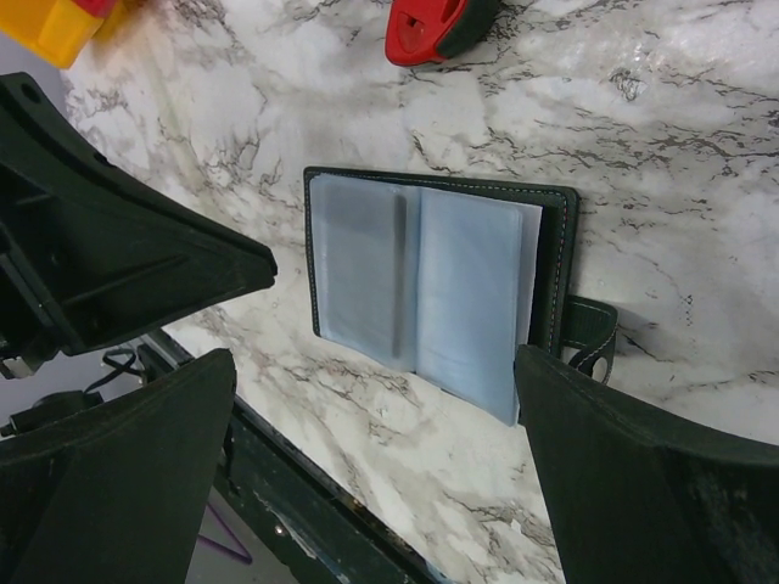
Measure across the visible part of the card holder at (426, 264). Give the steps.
True size ≈ 9.9 cm
Edge pixels: (449, 391), (465, 179)
Size in pixels = √((465 - 449)² + (391 - 179)²) = 213 px
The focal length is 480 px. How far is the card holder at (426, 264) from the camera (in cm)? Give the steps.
Distance = focal length · true size / size in pixels = 480 · 9.9 / 213 = 22.3 cm
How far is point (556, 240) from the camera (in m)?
0.18
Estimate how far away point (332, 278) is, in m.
0.27
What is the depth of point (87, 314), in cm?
18.9
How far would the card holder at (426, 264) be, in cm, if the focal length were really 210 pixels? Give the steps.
Distance = focal length · true size / size in pixels = 210 · 9.9 / 213 = 9.8 cm
